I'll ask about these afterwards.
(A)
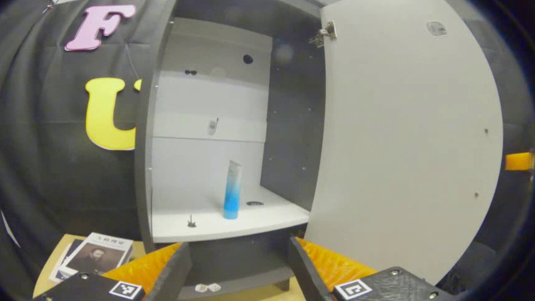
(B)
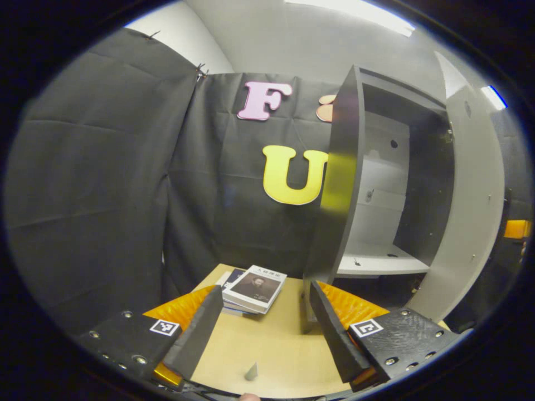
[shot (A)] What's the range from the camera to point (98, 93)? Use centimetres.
14.8 cm
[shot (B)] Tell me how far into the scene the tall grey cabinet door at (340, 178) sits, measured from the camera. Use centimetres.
48.6 cm
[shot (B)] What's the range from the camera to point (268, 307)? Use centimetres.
47.7 cm
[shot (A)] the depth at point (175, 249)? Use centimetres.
10.1 cm
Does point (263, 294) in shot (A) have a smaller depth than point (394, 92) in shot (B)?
Yep
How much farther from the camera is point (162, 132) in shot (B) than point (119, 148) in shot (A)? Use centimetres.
57.0 cm
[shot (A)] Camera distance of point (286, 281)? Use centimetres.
22.0 cm
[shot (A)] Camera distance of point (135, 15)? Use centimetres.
15.9 cm
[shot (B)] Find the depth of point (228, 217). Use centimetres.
86.8 cm
